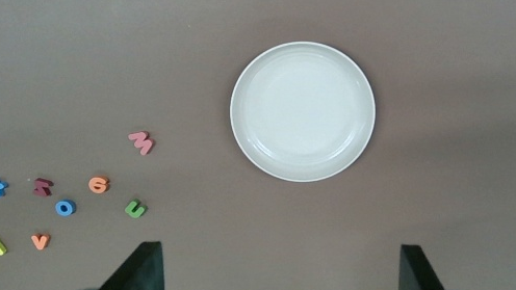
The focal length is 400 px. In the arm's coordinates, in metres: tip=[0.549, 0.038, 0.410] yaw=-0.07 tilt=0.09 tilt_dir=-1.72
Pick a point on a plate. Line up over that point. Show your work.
Plate: at (303, 106)
Going straight down, the gripper lands at: (302, 90)
Gap right in the picture ~ 0.001 m
Gap up in the picture ~ -0.023 m
Picture right, in the arm's axes = (cos(yaw), sin(yaw)) = (cos(-0.07), sin(-0.07)) = (0.998, -0.070)
Picture up, in the arm's axes = (-sin(yaw), cos(yaw)) = (0.070, 0.998)
Move = gap right * picture right + gap up * picture up = 0.001 * (0.998, -0.070) + (-0.023) * (0.070, 0.998) = (-0.001, -0.023) m
New position = tip + move = (0.549, 0.038) + (-0.001, -0.023) = (0.548, 0.015) m
Length of the move = sqrt((-0.001)**2 + (-0.023)**2) = 0.023 m
Lined up already (within 0.02 m)? 0.023 >= 0.02, so no
